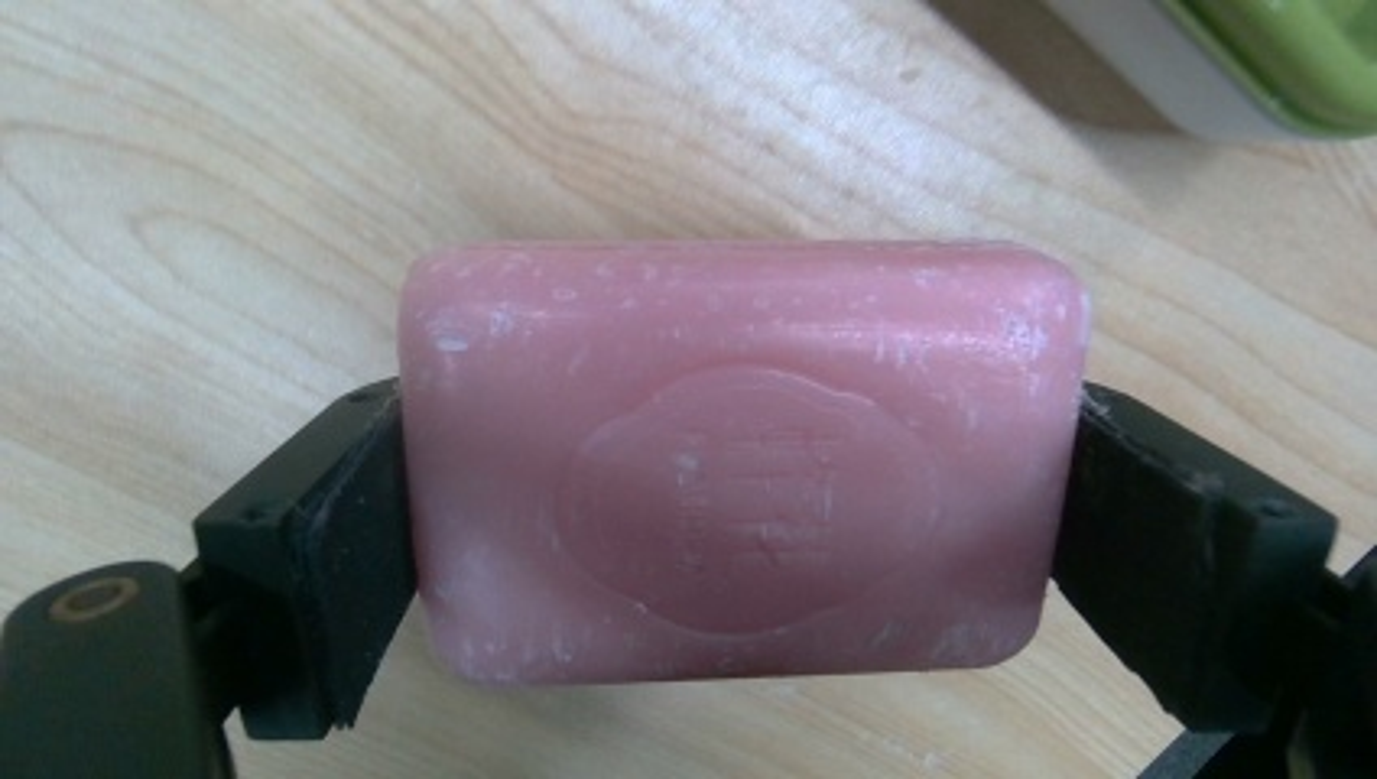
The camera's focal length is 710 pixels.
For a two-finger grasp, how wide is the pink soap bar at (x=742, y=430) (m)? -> Close to 0.046 m.
